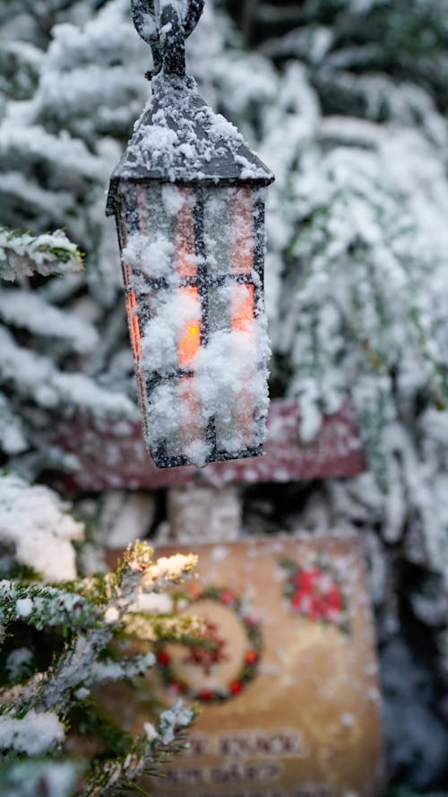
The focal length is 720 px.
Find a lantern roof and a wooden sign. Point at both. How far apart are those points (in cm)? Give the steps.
Lantern roof: at (185, 143), depth ≈ 42.3 cm
Wooden sign: at (280, 458), depth ≈ 81.0 cm
Difference across the image ≈ 23.4 cm
Depth difference = 81.0 - 42.3 = 38.7 cm
Straight-line distance = √(difference across the image² + depth difference²) = √(23.4² + 38.7²) = 45.2 cm
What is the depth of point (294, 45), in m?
1.048
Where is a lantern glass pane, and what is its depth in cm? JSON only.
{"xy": [197, 317], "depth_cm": 44.1}
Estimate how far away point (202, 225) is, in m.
0.434
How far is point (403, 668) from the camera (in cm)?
102.3
